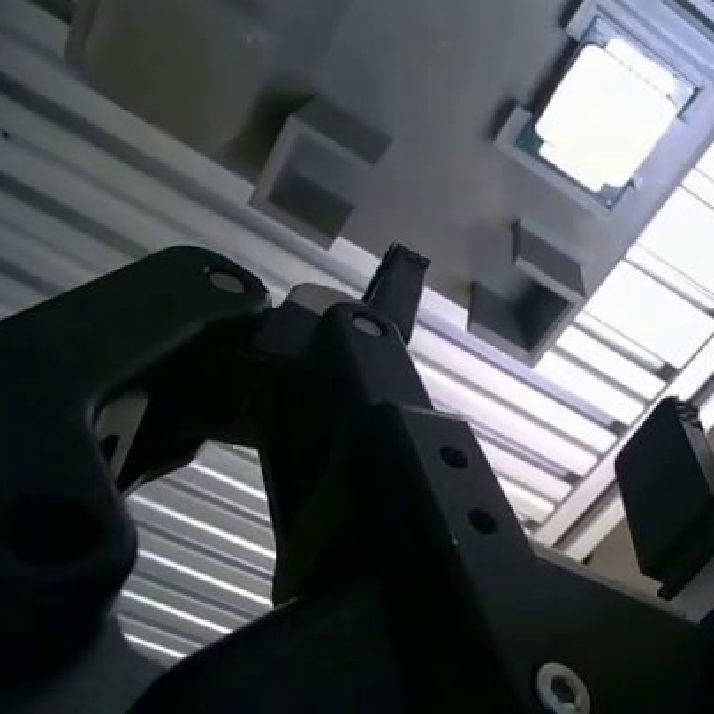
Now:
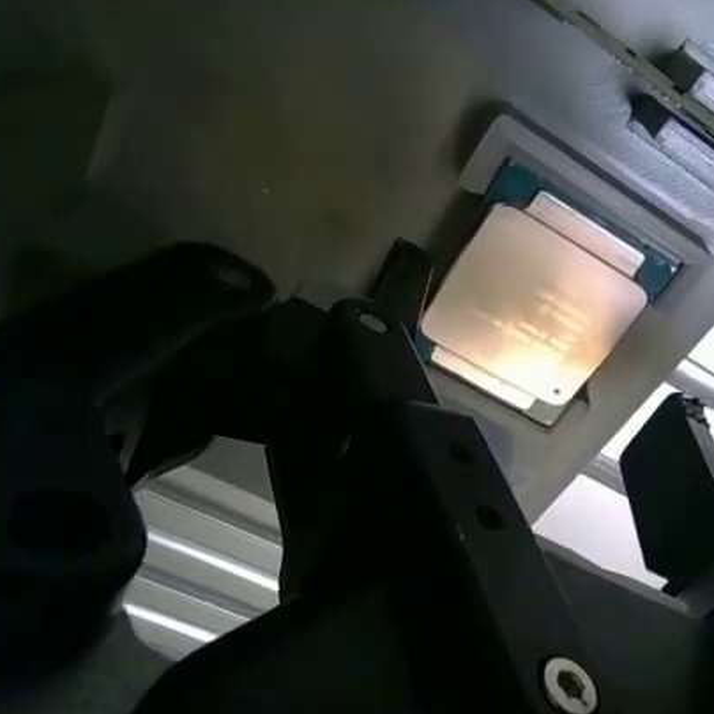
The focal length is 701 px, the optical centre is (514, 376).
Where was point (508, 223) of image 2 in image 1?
[594, 57]
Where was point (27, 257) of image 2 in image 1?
[284, 84]
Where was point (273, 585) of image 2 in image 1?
hidden
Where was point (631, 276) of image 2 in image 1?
[667, 95]
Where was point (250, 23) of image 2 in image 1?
out of view
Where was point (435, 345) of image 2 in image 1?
[543, 141]
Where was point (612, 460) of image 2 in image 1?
[646, 249]
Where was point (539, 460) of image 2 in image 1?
[599, 241]
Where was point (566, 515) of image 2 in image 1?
[612, 293]
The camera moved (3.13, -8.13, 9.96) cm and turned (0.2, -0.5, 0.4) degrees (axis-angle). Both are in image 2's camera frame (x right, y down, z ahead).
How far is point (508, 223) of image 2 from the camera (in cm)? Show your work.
Match in image 1: (594, 57)
Lens distortion: small
With the camera's turn undone = (594, 57) rotated by (-0.2, 0.5, -0.4) degrees = (598, 59)
Disparity in y = 59 - 223 = -164 px
Pixels from centre = 59 - 376 = -317 px
Depth = (focal length * move down - pixels from centre * move ahead) / disparity = (701 * (-8.13) - (-317) * 9.96) / (-164) = (-5699.13 - (-3157.32)) / (-164) = -2541.81 / (-164) = 15.5 cm
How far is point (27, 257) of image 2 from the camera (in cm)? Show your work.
Match in image 1: (284, 84)
Lens distortion: small
With the camera's turn undone = (284, 84) rotated by (-0.2, 0.5, -0.4) degrees = (289, 89)
Disparity in x = 289 - 27 = 262 px
Pixels from centre = 289 - 514 = -225 px
Depth = (focal length * move right - pixels from centre * move ahead) / disparity = (701 * 3.13 - (-225) * 9.96) / 262 = (2194.13 - (-2241)) / 262 = 4435.13 / 262 = 16.9 cm
